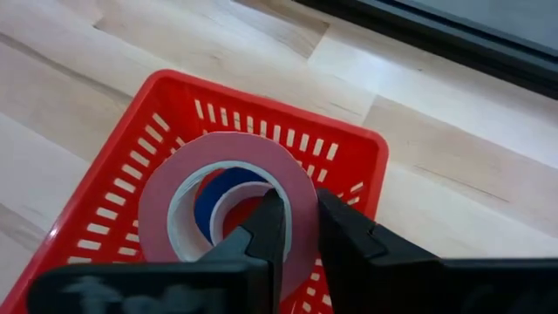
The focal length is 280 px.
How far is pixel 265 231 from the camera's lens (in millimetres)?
71

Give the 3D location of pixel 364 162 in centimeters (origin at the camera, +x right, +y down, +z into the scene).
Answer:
(3.8, 0.4, 12.4)

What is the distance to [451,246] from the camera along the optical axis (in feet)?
0.514

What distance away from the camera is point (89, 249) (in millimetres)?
118

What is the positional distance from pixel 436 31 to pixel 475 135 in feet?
0.252

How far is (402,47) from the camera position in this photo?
0.685ft

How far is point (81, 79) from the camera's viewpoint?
201 mm

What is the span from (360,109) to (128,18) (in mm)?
192

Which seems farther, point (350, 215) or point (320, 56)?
point (320, 56)

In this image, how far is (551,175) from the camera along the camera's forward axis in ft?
0.560

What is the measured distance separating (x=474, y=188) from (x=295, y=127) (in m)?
0.122

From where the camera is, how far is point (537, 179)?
0.558 feet

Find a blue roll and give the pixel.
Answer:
(218, 194)

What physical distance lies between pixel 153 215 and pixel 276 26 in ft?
0.573

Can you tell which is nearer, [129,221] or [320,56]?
[129,221]

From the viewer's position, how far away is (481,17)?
217mm

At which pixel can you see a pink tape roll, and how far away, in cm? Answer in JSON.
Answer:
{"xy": [188, 192], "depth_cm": 10.4}

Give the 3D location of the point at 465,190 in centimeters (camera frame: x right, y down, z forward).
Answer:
(11.2, 2.2, 16.8)

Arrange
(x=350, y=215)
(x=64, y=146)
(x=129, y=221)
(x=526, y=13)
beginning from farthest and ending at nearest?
(x=526, y=13) → (x=64, y=146) → (x=129, y=221) → (x=350, y=215)
